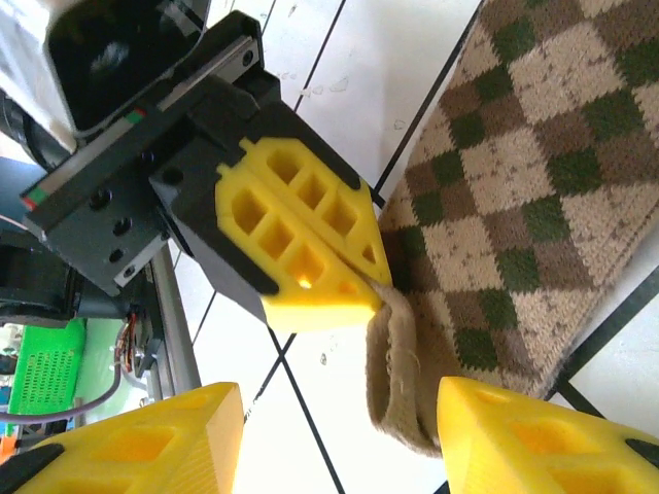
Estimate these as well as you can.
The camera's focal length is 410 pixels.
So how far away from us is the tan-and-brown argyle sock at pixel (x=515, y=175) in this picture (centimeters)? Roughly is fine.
12 cm
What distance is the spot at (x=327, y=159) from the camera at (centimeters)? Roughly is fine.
13 cm
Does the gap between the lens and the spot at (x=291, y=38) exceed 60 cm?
No
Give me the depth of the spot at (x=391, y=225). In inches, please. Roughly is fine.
6 in
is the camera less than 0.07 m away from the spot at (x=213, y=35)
No
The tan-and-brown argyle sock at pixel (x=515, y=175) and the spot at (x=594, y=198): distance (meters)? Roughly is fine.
0.02 m
